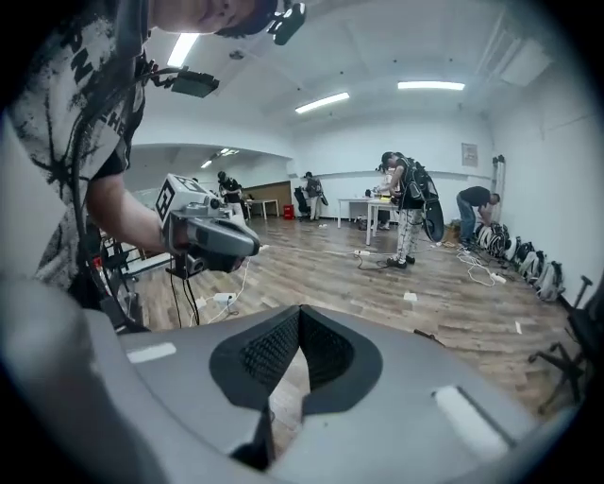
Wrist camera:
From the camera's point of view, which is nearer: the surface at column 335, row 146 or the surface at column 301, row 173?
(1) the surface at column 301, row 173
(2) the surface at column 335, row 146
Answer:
2
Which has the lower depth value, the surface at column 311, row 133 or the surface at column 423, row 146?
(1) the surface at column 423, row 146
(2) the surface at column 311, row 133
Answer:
1
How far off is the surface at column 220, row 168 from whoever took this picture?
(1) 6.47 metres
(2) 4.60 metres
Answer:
2
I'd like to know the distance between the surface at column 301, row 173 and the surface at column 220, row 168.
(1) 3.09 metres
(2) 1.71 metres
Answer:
1
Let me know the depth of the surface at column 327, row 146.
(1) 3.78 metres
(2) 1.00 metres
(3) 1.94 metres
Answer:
1
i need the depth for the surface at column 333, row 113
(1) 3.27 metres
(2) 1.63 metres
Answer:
1
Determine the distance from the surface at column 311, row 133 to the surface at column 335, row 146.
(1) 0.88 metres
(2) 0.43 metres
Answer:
1
